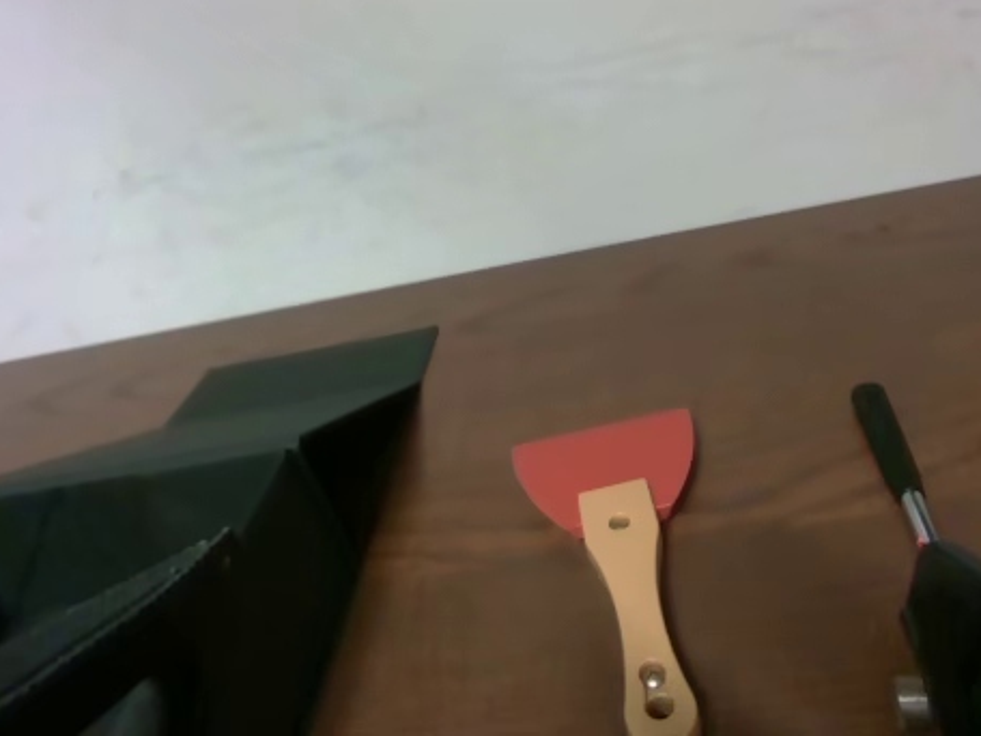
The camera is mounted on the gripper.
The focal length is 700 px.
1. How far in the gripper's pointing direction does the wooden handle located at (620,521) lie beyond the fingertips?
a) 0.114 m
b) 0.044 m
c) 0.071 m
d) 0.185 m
d) 0.185 m
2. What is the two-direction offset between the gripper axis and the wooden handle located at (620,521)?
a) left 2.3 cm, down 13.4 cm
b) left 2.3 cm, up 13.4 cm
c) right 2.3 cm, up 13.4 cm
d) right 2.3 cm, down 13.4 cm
d) right 2.3 cm, down 13.4 cm
